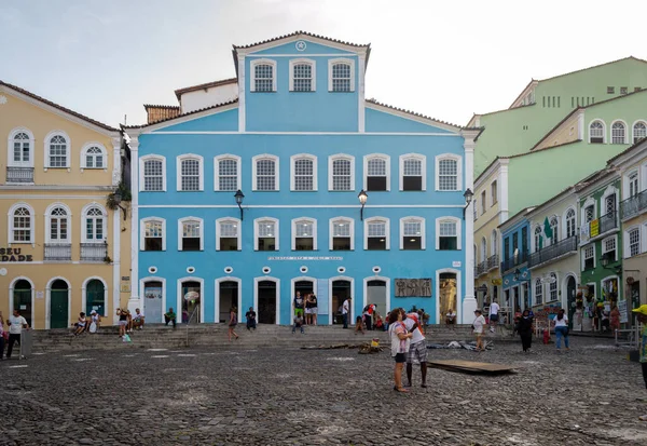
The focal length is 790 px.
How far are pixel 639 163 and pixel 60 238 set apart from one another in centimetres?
2683

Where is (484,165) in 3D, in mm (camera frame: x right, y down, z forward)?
(11916, -4224, 58031)

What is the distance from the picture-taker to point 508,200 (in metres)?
49.8

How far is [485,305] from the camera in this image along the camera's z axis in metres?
49.0

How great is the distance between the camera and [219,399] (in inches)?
508

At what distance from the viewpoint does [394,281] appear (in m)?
38.7

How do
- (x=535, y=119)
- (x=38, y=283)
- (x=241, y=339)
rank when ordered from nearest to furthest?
1. (x=241, y=339)
2. (x=38, y=283)
3. (x=535, y=119)

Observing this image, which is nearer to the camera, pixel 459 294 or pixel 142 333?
pixel 142 333

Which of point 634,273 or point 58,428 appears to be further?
point 634,273

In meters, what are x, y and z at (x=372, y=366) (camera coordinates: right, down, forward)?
(1.19, 3.48, 19.08)

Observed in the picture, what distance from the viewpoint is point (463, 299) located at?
126 ft

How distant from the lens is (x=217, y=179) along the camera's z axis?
128 ft

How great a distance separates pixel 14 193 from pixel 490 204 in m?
31.0

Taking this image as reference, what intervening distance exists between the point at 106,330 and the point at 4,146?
11590 mm

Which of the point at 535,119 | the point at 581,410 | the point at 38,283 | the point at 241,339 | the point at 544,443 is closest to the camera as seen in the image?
the point at 544,443

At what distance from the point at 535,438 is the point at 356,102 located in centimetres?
3145

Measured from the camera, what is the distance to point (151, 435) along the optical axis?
9609mm

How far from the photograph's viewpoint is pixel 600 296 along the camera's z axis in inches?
1469

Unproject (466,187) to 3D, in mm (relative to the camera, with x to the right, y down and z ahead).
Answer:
(7154, -1782, 39312)

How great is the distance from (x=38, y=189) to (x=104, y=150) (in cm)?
365

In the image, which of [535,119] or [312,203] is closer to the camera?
[312,203]

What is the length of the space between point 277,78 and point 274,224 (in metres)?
7.42

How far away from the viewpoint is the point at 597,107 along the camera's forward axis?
47219 mm
